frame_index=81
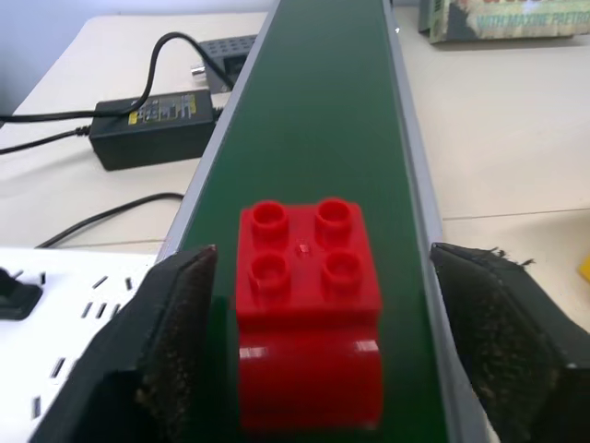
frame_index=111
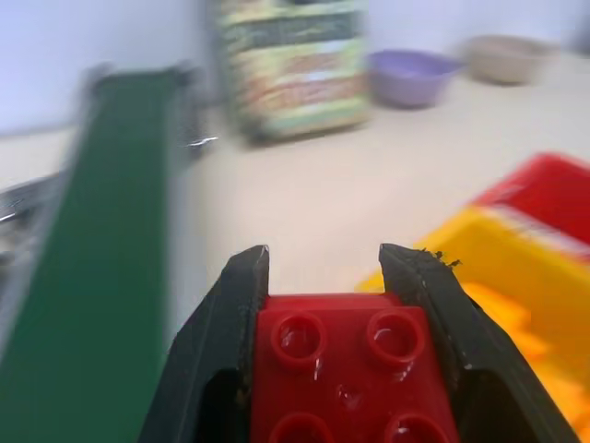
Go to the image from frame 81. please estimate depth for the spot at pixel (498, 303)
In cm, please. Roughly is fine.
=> The spot at pixel (498, 303) sits 7 cm from the camera.
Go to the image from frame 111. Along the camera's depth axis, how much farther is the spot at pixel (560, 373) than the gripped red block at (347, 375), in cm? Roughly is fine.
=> From the camera, the spot at pixel (560, 373) is more distant than the gripped red block at (347, 375) by 16 cm.
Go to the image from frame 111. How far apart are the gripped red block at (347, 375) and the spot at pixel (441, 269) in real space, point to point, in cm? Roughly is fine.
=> The gripped red block at (347, 375) and the spot at pixel (441, 269) are 3 cm apart.
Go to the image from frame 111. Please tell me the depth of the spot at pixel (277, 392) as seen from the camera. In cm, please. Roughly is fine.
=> The picture puts the spot at pixel (277, 392) at a depth of 6 cm.
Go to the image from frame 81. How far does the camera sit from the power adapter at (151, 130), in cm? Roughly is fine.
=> The power adapter at (151, 130) lies at roughly 26 cm from the camera.
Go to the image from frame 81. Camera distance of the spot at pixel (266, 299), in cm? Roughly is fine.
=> The spot at pixel (266, 299) is at a depth of 8 cm.
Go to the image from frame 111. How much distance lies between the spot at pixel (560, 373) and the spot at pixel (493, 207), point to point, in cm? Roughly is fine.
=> The spot at pixel (560, 373) and the spot at pixel (493, 207) are 11 cm apart.
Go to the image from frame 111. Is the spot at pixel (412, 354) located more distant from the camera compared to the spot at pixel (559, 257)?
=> no
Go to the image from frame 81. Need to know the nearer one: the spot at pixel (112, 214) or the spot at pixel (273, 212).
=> Between the spot at pixel (112, 214) and the spot at pixel (273, 212), the one closer to the camera is the spot at pixel (273, 212).
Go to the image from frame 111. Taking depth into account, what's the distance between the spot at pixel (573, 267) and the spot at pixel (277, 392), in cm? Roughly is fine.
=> Going straight from the spot at pixel (573, 267) to the spot at pixel (277, 392) covers 21 cm.
